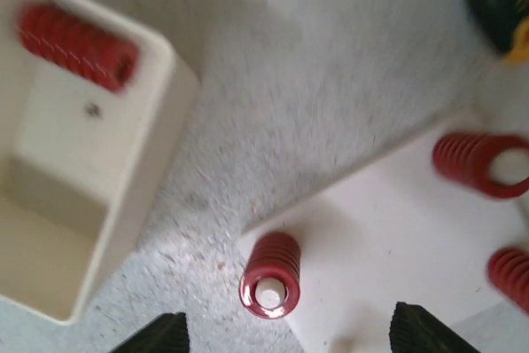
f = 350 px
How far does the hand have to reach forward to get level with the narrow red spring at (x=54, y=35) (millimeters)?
That'd be 121 millimetres.
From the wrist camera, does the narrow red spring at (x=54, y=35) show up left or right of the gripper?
Left, that's it.
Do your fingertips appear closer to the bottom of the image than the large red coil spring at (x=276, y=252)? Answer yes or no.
Yes.
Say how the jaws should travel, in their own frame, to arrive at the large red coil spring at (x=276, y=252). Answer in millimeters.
The gripper should go 5 millimetres left, 34 millimetres down and 85 millimetres forward.
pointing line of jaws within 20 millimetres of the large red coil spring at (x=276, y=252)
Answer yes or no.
no
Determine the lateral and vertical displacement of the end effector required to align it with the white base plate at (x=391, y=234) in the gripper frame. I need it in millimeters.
The sideways and vertical offset from the gripper's axis to the white base plate at (x=391, y=234) is 69 millimetres right and 46 millimetres down.
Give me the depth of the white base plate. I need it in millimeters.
Close to 225 millimetres.
